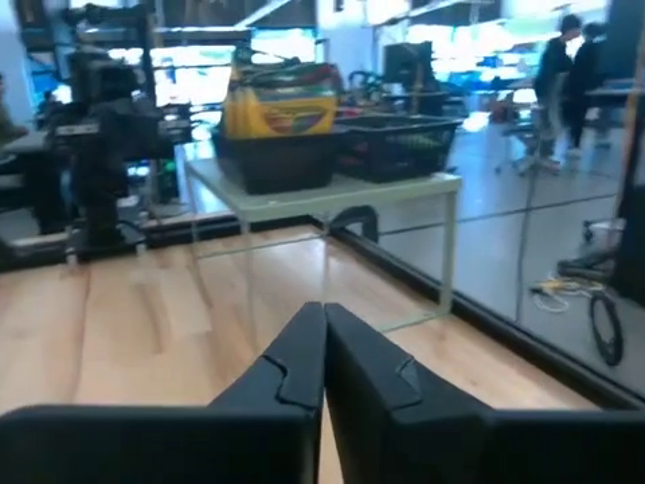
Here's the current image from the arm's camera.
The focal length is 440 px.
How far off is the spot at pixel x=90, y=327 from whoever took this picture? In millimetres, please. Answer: 474 mm or so.
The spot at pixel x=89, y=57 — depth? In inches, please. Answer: Somewhere near 21.8 in.
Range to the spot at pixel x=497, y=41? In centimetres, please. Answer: Roughly 411.4 cm.
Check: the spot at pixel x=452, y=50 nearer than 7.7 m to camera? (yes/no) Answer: Yes
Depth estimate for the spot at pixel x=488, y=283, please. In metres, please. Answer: The spot at pixel x=488, y=283 sits about 2.600 m away.
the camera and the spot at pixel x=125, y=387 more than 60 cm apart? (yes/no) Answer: No
